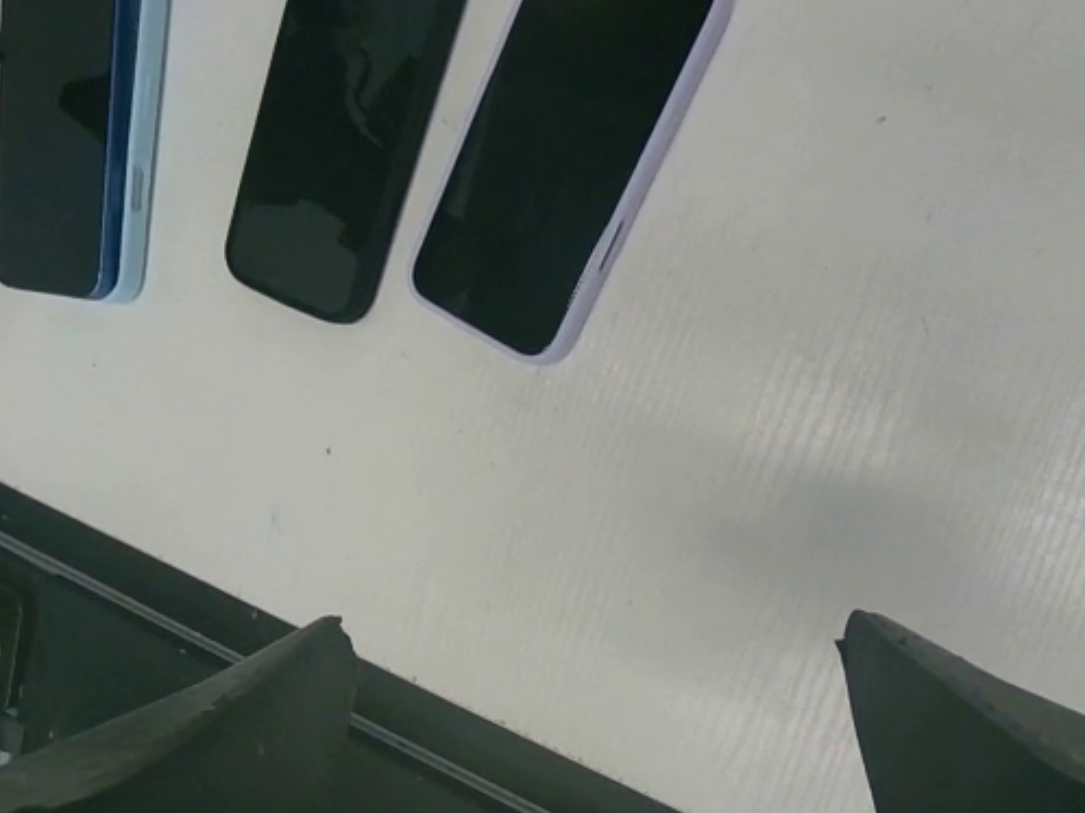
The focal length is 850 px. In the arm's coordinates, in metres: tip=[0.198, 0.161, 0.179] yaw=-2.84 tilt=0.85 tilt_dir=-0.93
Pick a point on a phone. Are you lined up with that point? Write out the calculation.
Phone: at (358, 62)
Going straight down, the gripper lands at: (768, 537)
Error right in the image ≈ -0.162 m
Error up in the image ≈ 0.183 m
Image right, in the arm's axes = (cos(yaw), sin(yaw)) = (cos(-2.84), sin(-2.84)) = (-0.955, -0.297)
Image up, in the arm's axes = (-sin(yaw), cos(yaw)) = (0.297, -0.955)
Move = error right × image right + error up × image up = -0.162 × (-0.955, -0.297) + 0.183 × (0.297, -0.955) = (0.209, -0.127) m
Target = tip + move = (0.198, 0.161) + (0.209, -0.127) = (0.407, 0.034) m
Length of the move = √(0.209² + (-0.127)²) = 0.245 m
Lined up (within 0.02 m)? 0.245 ≥ 0.02, so no
